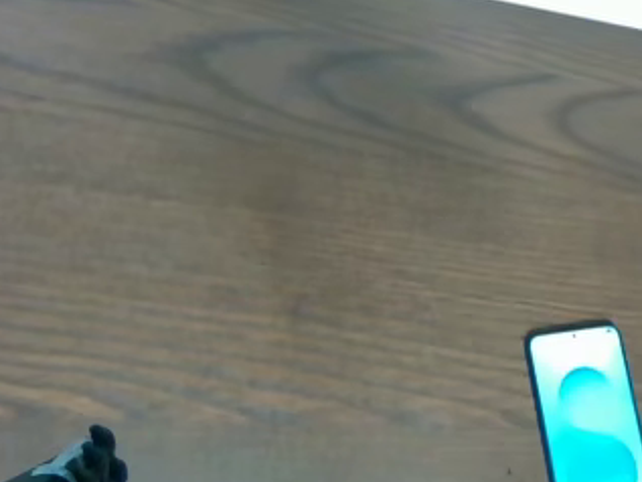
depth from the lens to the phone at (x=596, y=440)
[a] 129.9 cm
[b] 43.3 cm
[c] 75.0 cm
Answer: [b] 43.3 cm
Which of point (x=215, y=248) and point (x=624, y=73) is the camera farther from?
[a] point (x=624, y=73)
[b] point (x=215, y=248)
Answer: [a] point (x=624, y=73)
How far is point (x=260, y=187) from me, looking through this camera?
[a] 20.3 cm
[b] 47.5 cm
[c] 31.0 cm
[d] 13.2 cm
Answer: [b] 47.5 cm
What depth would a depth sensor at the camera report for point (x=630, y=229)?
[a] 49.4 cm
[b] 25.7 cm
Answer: [a] 49.4 cm
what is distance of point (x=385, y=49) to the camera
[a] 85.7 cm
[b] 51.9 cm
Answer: [b] 51.9 cm
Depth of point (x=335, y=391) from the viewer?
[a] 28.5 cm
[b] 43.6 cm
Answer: [b] 43.6 cm
